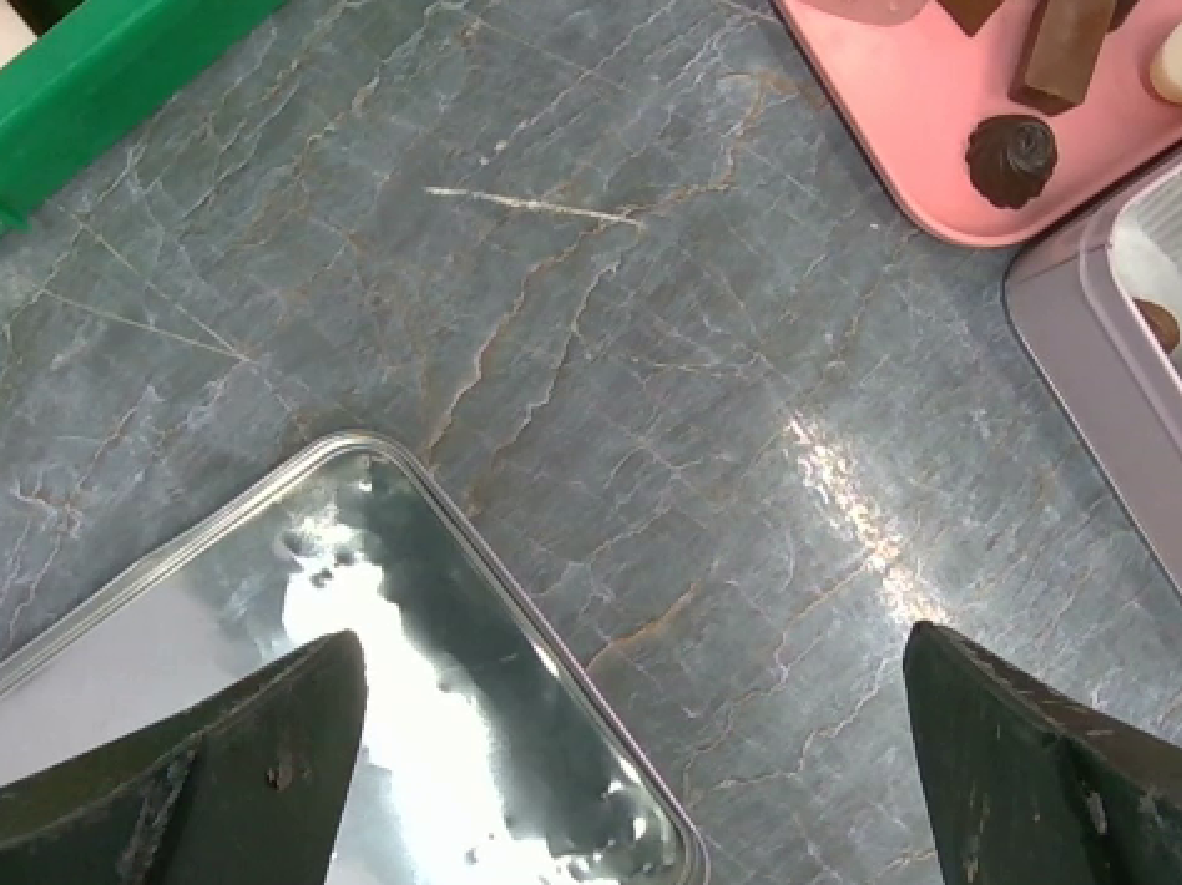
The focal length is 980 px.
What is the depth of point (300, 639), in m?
0.297
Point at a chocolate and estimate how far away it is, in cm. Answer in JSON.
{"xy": [1011, 155], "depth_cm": 30.5}
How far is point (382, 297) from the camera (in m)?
0.298
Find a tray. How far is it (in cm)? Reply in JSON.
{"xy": [517, 853], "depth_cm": 30.5}
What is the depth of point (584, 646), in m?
0.308
